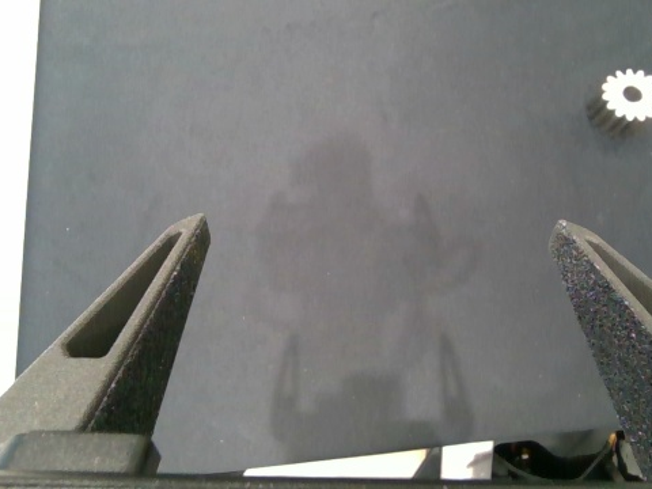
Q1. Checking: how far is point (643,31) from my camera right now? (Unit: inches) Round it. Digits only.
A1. 14

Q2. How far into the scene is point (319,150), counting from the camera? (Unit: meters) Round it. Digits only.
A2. 0.35

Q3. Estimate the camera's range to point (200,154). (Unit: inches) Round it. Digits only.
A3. 14

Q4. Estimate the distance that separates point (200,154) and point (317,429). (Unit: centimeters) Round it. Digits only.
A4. 23

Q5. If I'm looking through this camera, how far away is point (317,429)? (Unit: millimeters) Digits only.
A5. 306

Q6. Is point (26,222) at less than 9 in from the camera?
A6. nope

